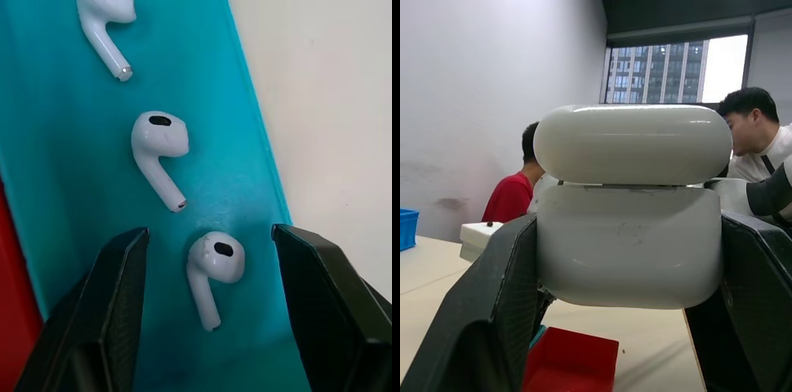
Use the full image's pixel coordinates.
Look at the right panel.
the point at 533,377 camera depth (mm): 293
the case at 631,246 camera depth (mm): 83
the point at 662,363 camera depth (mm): 362
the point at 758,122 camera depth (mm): 980
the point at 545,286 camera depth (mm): 88
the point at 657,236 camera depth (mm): 83
